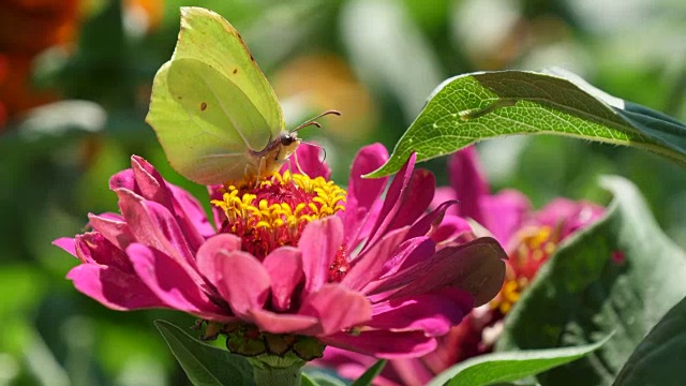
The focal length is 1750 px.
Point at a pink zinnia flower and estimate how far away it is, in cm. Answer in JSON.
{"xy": [294, 257], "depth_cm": 27.3}
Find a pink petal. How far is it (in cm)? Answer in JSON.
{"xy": [452, 272], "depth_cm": 28.7}
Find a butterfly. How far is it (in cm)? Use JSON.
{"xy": [219, 107], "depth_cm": 32.0}
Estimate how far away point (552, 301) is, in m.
0.32
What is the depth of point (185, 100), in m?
0.31
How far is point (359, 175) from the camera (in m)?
0.32
